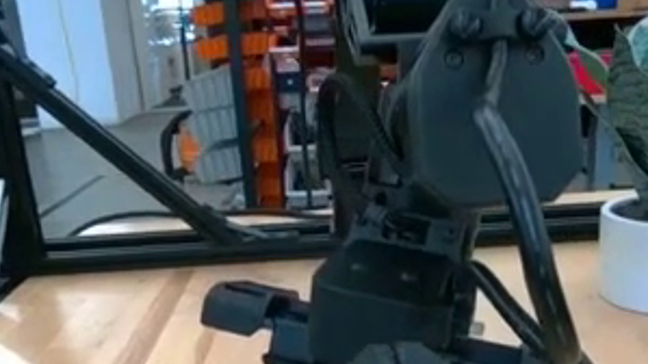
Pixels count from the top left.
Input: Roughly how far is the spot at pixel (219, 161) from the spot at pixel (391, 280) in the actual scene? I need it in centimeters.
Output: 252.8cm
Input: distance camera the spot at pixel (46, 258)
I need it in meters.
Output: 0.745m
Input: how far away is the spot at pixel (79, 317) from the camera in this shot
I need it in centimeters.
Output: 62.8cm
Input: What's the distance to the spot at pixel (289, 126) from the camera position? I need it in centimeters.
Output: 252.2cm
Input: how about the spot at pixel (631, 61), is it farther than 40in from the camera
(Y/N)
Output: N
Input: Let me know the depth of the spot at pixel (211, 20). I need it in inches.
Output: 103.1in
